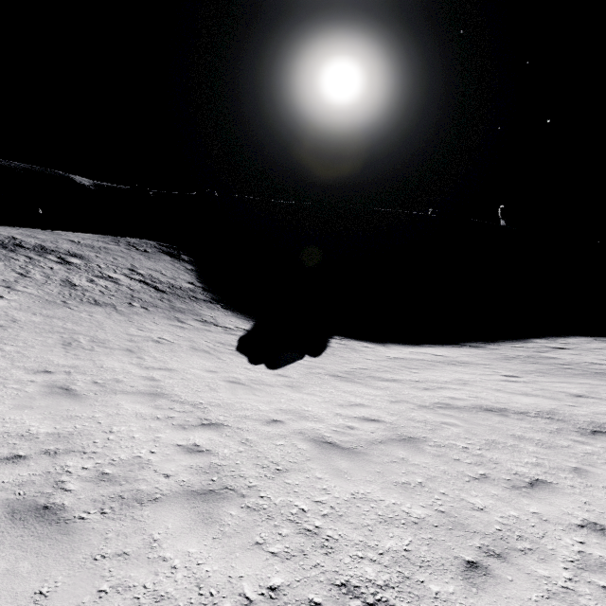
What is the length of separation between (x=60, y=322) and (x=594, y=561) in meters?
15.5

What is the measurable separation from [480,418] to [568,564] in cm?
515

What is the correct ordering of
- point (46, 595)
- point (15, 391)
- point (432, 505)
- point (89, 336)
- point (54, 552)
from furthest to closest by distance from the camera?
1. point (89, 336)
2. point (15, 391)
3. point (432, 505)
4. point (54, 552)
5. point (46, 595)

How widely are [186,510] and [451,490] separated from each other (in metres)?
3.82

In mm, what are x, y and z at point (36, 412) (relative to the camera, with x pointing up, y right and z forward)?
(-1989, -4849, 5512)

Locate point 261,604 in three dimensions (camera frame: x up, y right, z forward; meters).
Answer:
(-2.55, -0.35, 2.56)

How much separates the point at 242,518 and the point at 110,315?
14.3 m

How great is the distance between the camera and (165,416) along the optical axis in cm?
610

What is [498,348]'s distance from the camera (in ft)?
60.9

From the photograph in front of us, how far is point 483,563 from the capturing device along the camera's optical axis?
10.7 feet

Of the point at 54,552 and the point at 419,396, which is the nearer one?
the point at 54,552

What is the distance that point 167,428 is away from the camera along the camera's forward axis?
5535 millimetres

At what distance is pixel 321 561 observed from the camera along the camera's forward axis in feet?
10.0

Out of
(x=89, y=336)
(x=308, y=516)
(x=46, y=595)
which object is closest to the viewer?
(x=46, y=595)

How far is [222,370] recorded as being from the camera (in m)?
10.2

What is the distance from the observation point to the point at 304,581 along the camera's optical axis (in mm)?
2812

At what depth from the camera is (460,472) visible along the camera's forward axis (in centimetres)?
521

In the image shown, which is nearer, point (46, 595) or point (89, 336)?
point (46, 595)

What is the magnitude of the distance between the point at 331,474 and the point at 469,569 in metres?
1.96

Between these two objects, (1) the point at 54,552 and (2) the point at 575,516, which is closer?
(1) the point at 54,552

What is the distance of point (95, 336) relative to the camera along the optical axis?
1116cm

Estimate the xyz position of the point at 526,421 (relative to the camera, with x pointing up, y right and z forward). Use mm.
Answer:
(-3147, 5930, 8023)

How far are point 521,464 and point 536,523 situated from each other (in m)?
1.90
